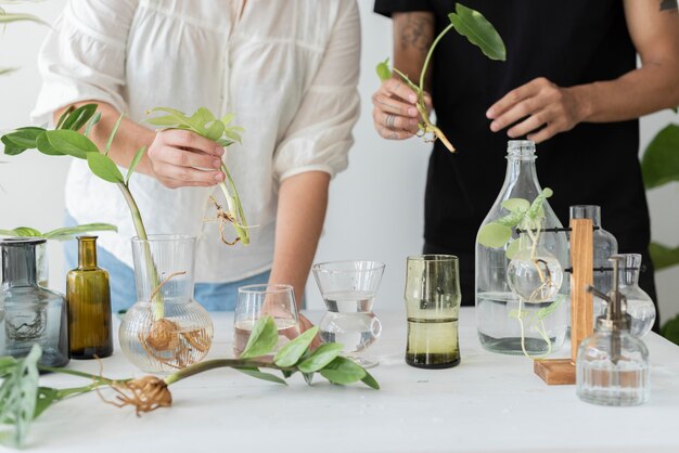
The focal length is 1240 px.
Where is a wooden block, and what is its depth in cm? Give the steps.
Pixel: (580, 282)
Endpoints: (574, 362), (583, 219)
Size in the image = √((583 − 574)² + (362 − 219)²) = 143 px
True size ≈ 17.8 cm
Depth = focal length × true size ÷ size in the image = 1240 × 17.8 ÷ 143 = 154.3 cm
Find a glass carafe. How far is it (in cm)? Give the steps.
Pixel: (495, 263)
Endpoints: (519, 352), (521, 140)
Size in the image = √((521 − 519)² + (352 − 140)²) = 212 px
True size ≈ 28.6 cm
Depth = focal length × true size ÷ size in the image = 1240 × 28.6 ÷ 212 = 167.3 cm
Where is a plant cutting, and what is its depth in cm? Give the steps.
Pixel: (526, 261)
Endpoints: (515, 198), (546, 354)
Size in the image = √((546 − 515)² + (354 − 198)²) = 159 px
True size ≈ 20.1 cm
Depth = focal length × true size ÷ size in the image = 1240 × 20.1 ÷ 159 = 156.8 cm
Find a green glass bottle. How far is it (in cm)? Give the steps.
Pixel: (89, 305)
Endpoints: (86, 236), (91, 358)
Size in the image = √((91 − 86)² + (358 − 236)²) = 122 px
True size ≈ 16.0 cm
Depth = focal length × true size ÷ size in the image = 1240 × 16.0 ÷ 122 = 162.6 cm
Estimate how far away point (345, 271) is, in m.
1.567
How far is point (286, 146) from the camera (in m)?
2.055
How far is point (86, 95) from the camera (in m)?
1.864
